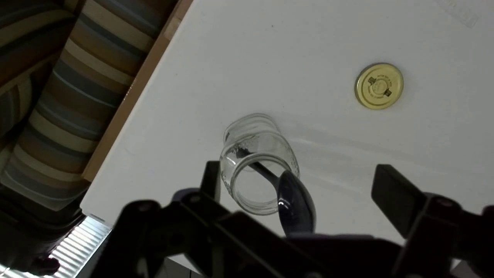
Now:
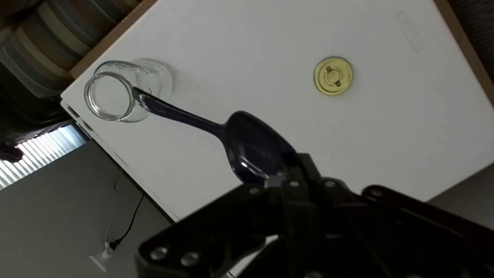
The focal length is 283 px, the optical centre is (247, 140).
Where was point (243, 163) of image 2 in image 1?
moved
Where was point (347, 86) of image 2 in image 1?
[398, 93]
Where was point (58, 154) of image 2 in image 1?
[94, 244]
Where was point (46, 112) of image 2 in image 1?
[69, 213]
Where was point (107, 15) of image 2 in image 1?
[103, 102]
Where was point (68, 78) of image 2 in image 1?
[81, 180]
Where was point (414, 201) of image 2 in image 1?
on the gripper
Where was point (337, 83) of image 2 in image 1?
[386, 93]
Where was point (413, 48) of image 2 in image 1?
[466, 24]
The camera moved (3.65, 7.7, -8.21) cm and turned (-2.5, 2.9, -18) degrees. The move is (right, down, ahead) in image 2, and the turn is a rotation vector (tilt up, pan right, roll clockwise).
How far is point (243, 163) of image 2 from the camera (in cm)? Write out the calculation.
In image 1: it moved, so can't triangulate
Depth by eye ≈ 18.1 cm
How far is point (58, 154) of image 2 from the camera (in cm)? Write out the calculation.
In image 1: (94, 244)
Lens distortion: small
Without the rotation = (94, 244) rotated by (2.5, -2.9, 18) degrees = (53, 178)
Shift in y = 178 - 154 = 24 px
Pixels from centre = 178 - 140 = 38 px
Depth = (focal length × move down - pixels from centre × move ahead) / shift = (283 × 7.7 - 38 × (-8.21)) / 24 = (2179.1 - (-311.98)) / 24 = 2491.08 / 24 = 103.8 cm
